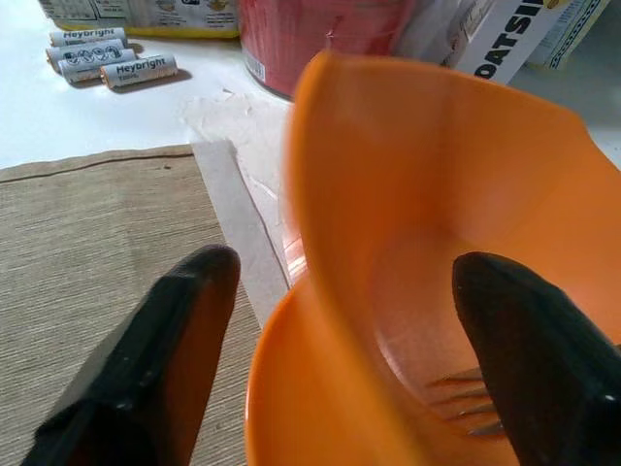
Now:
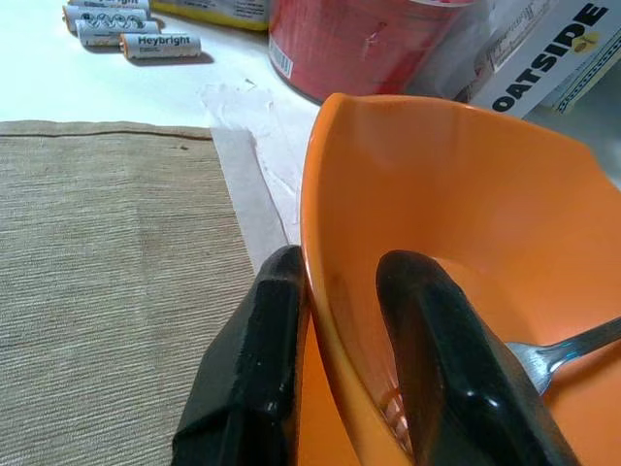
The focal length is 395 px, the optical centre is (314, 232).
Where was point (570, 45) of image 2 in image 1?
[541, 3]
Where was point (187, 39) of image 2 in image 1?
[162, 60]
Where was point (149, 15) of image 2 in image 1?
[126, 42]
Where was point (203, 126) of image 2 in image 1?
[184, 143]
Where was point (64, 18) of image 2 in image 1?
[48, 61]
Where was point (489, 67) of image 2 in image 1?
[463, 37]
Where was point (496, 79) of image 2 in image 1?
[472, 48]
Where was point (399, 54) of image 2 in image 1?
[364, 42]
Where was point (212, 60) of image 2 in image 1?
[189, 76]
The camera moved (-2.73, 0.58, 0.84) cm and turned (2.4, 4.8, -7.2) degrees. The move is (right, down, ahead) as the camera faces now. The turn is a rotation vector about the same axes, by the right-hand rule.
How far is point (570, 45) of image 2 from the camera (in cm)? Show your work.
Same point in image 1: (541, 3)
Lens distortion: small
Corrected for the turn = (541, 3) rotated by (-2.4, -4.8, 7.2) degrees = (519, 60)
Parallax in x = 519 - 570 = -51 px
Pixels from centre = 519 - 314 = 205 px
Depth = (focal length · move right - pixels from centre · move ahead) / parallax = (395 · (-2.73) - 205 · 0.84) / (-51) = (-1078.35 - 172.2) / (-51) = -1250.55 / (-51) = 24.5 cm
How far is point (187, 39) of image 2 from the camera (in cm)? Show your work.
Same point in image 1: (162, 60)
Lens distortion: small
Corrected for the turn = (162, 60) rotated by (-2.4, -4.8, 7.2) degrees = (148, 54)
Parallax in x = 148 - 187 = -39 px
Pixels from centre = 148 - 314 = -166 px
Depth = (focal length · move right - pixels from centre · move ahead) / parallax = (395 · (-2.73) - (-166) · 0.84) / (-39) = (-1078.35 - (-139.44)) / (-39) = -938.91 / (-39) = 24.1 cm
